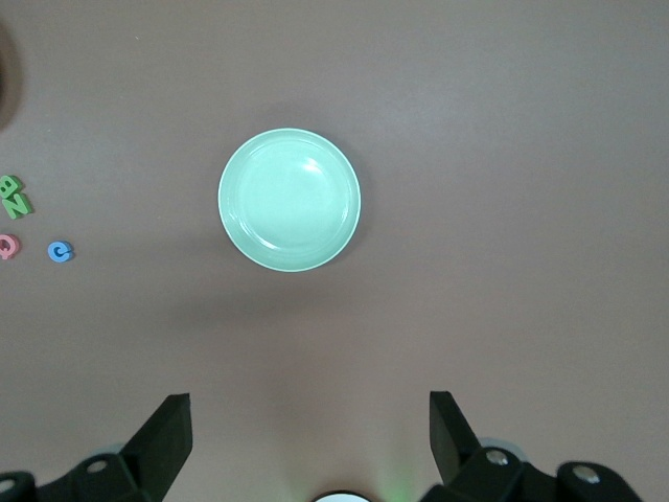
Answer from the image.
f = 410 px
In this wrist-cam shot, is the green plate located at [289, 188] on the left or the right side of the fingers? -> left
How much approach distance remains between the fingertips and the green plate? -> about 42.8 cm
